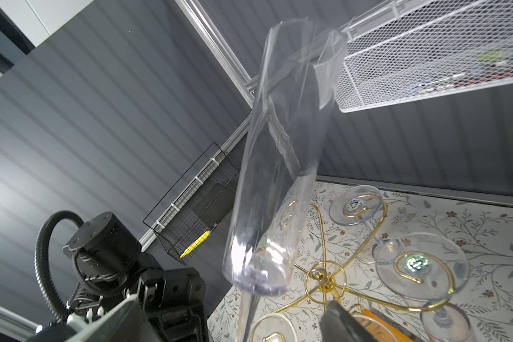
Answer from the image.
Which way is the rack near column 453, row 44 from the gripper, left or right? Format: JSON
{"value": "right"}
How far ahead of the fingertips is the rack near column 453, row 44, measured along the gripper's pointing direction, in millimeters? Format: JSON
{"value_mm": 287}
